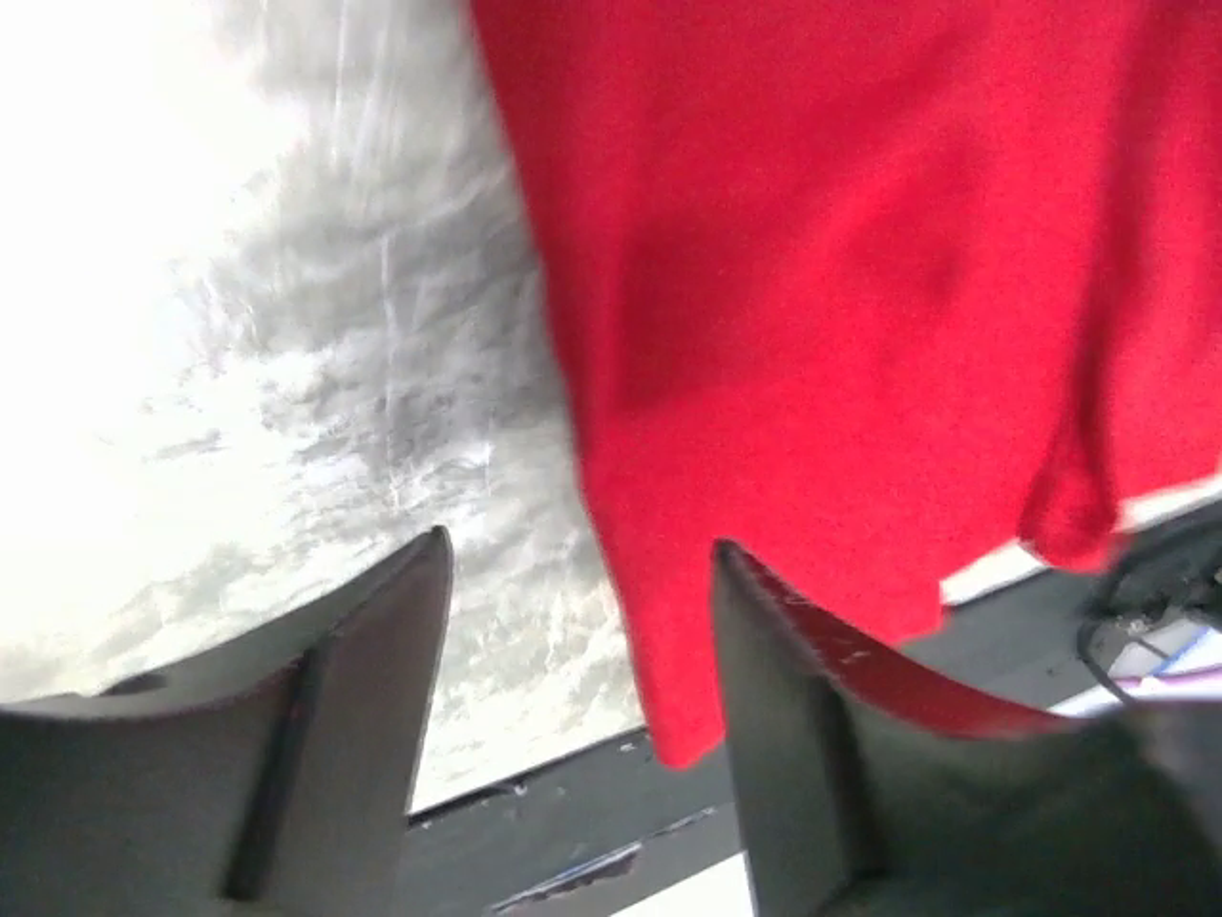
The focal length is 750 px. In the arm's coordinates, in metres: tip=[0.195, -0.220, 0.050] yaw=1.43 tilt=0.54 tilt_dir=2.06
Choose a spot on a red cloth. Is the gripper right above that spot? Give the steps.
Red cloth: pixel (884, 253)
Spot straight below the gripper: (508, 448)
Error right in the picture ≈ 0.101 m
Error up in the picture ≈ 0.038 m
Picture right, in the arm's axes = (cos(yaw), sin(yaw)) = (cos(1.43), sin(1.43)) = (0.140, 0.990)
Picture up, in the arm's axes = (-sin(yaw), cos(yaw)) = (-0.990, 0.140)
Move = error right * picture right + error up * picture up = 0.101 * (0.140, 0.990) + 0.038 * (-0.990, 0.140) = (-0.023, 0.105) m
New position = tip + move = (0.195, -0.220) + (-0.023, 0.105) = (0.172, -0.115) m
Distance to move = sqrt((-0.023)^2 + 0.105^2) = 0.107 m
Lined up (within 0.02 m)? 0.107 >= 0.02, so no
